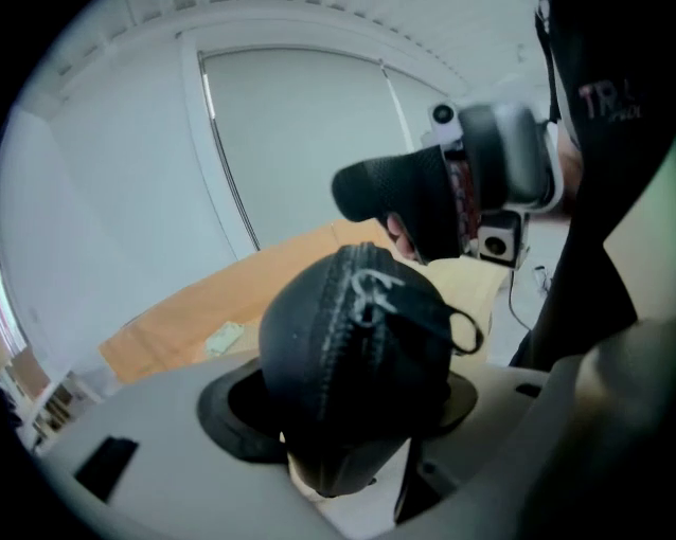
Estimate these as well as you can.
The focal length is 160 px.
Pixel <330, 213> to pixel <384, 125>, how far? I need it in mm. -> roughly 1036 millimeters
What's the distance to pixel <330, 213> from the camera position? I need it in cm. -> roughly 103.7 centimeters
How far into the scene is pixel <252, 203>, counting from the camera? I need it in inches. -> roughly 31.2 inches
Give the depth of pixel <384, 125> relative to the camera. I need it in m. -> roughly 1.108 meters
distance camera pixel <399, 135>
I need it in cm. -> roughly 121.6 centimeters
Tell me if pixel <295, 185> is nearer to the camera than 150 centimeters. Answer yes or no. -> yes
